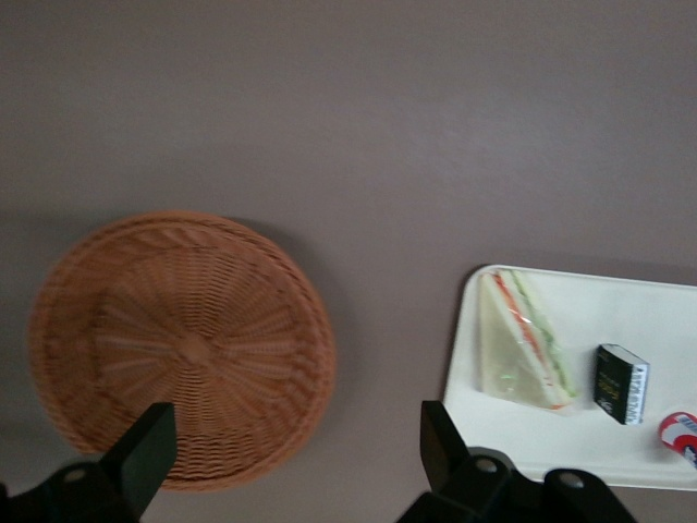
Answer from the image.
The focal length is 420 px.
Work out the camera-relative left/right, up/down and forward/back move that takes the tray at (x=463, y=381) to the spot where the basket at (x=180, y=349) is. Measure in cm.
left: 31.6, then up: 4.6, then back: 3.9
What horizontal direction, left or right, takes the basket at (x=180, y=349) to the small black box at (x=621, y=384) in this picture?
right
Identify the direction, left or right, in which the sandwich must move to be horizontally centred in the picture.
left
